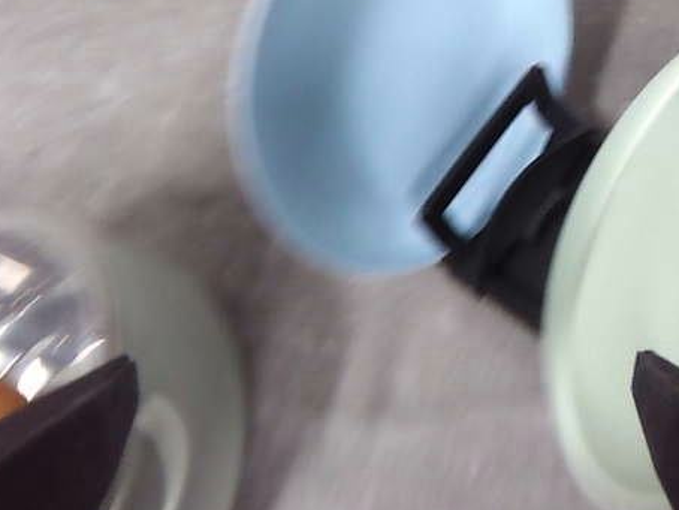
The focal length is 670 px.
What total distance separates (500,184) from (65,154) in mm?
375

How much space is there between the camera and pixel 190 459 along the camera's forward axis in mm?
303

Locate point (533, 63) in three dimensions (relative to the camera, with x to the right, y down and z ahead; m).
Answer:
(0.108, -0.106, 0.365)

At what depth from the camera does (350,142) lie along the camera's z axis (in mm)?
348

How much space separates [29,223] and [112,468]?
11.21 inches

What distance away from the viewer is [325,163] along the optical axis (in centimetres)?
33.9

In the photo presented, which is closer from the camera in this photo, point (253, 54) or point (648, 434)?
point (648, 434)

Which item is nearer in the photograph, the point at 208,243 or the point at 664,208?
the point at 664,208

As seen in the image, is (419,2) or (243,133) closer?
(243,133)

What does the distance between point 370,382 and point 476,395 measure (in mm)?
63

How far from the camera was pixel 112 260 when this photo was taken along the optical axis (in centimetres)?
34.8

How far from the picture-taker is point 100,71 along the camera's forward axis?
0.595 metres

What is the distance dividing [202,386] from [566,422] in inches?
7.68

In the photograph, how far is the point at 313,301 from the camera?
434mm

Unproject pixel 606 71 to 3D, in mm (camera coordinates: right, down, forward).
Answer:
(165, -114, 403)

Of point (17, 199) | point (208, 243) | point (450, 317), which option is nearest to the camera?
point (450, 317)

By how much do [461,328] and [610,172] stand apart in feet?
0.645

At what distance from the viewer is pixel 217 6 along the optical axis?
1.854ft

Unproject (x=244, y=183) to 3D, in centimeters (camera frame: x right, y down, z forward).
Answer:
(-6.8, -5.2, 48.9)

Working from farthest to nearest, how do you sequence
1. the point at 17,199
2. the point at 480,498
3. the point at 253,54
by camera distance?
the point at 17,199 > the point at 480,498 > the point at 253,54

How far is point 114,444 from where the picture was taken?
0.336 ft

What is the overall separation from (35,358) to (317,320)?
0.170 m

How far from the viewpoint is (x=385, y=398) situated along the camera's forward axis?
0.395 meters
